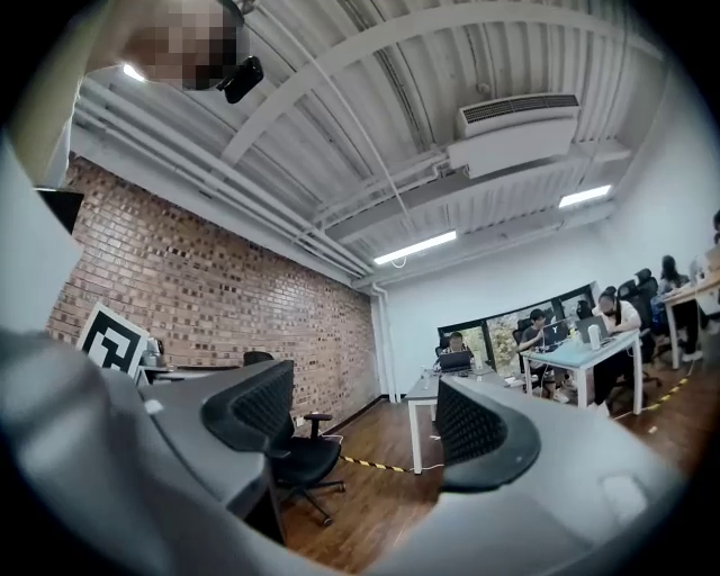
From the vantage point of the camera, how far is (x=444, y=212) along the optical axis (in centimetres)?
232.4

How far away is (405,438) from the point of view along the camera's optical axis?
1555 mm

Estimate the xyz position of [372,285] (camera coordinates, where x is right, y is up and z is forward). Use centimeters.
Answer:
(19.1, 0.1, 317.9)

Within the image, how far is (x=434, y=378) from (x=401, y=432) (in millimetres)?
923

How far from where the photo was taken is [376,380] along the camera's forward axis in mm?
3206

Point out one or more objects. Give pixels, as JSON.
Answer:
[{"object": "black chair", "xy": [296, 458]}]

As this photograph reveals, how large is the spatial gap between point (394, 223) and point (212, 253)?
7.619ft

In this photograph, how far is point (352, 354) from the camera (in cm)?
274.9

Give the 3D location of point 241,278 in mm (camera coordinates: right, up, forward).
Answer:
(-1168, 65, 1431)

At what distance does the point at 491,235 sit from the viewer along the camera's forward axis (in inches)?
93.53

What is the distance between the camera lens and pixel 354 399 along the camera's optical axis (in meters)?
2.434

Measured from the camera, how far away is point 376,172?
165.7cm

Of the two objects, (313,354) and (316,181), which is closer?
(316,181)

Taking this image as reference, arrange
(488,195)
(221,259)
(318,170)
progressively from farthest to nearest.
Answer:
1. (488,195)
2. (318,170)
3. (221,259)

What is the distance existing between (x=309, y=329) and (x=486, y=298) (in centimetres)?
308.6

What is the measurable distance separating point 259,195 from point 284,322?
4.311ft

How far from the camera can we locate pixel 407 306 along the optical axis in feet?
11.453

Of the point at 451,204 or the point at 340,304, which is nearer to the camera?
the point at 451,204
